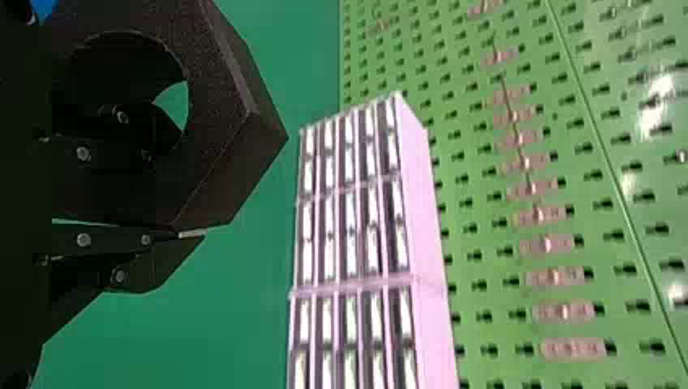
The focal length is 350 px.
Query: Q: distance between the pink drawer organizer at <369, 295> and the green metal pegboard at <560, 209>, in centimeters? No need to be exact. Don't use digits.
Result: Thirty-three centimetres
